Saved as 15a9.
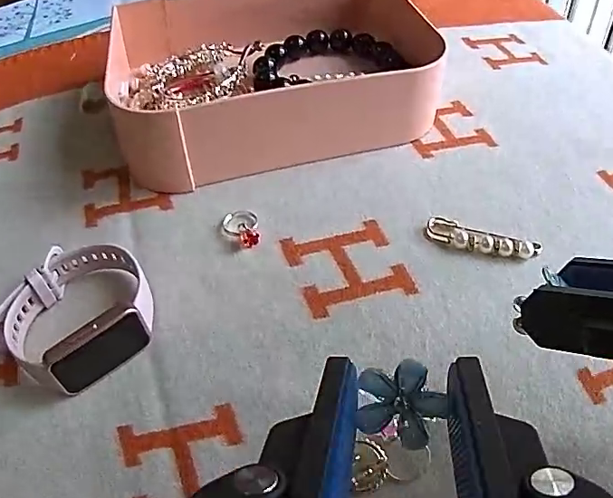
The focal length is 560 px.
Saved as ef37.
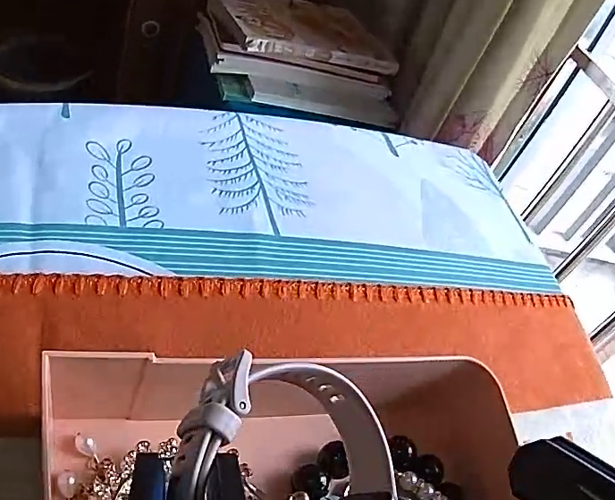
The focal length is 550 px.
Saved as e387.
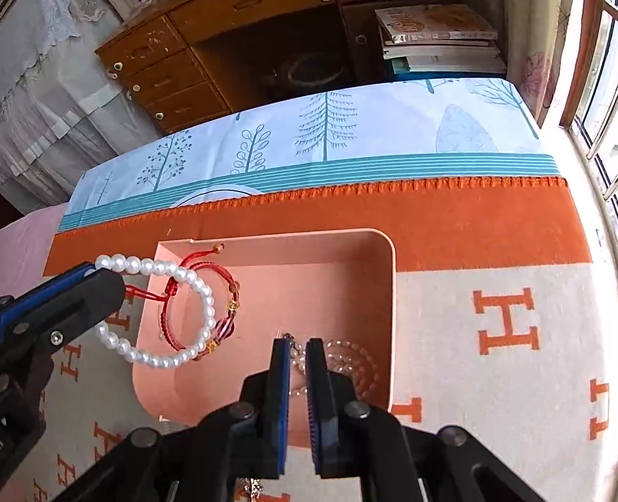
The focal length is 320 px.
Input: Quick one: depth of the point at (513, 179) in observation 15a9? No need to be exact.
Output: 269 millimetres
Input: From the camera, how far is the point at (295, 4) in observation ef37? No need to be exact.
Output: 802 millimetres
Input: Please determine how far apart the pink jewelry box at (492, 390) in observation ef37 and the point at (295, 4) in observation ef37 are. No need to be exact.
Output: 735 millimetres
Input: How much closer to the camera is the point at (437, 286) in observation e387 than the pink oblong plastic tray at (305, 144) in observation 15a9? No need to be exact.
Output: 68 millimetres
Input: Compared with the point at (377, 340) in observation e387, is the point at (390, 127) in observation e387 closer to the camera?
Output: nope
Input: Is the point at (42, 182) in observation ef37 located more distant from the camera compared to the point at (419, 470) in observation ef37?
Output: yep
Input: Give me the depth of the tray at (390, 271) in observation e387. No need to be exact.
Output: 176 millimetres
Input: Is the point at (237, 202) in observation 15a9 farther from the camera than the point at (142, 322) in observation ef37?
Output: yep
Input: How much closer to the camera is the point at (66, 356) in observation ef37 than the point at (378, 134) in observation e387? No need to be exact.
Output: 126 millimetres
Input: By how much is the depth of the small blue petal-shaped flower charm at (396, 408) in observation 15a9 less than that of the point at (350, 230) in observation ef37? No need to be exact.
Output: 195 millimetres
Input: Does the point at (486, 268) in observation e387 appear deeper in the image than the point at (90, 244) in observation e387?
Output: nope
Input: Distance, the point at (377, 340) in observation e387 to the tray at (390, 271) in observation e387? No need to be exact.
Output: 48 millimetres
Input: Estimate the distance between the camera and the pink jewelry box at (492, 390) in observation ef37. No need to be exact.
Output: 216 millimetres
